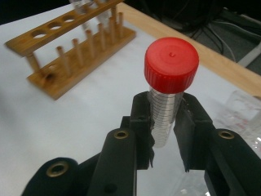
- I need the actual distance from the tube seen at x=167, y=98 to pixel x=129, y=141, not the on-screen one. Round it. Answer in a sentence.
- The segment joining the tube seen at x=167, y=98 and pixel x=129, y=141 has a length of 2 centimetres.
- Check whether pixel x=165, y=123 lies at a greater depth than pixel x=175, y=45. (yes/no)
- Yes.
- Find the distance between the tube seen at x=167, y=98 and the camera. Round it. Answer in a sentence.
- The camera sees the tube seen at x=167, y=98 at a depth of 7 centimetres.
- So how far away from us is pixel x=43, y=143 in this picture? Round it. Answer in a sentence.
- From the look of it, pixel x=43, y=143 is 26 centimetres from the camera.
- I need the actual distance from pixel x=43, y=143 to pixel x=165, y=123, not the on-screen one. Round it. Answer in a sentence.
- Between pixel x=43, y=143 and pixel x=165, y=123, the distance is 23 centimetres.
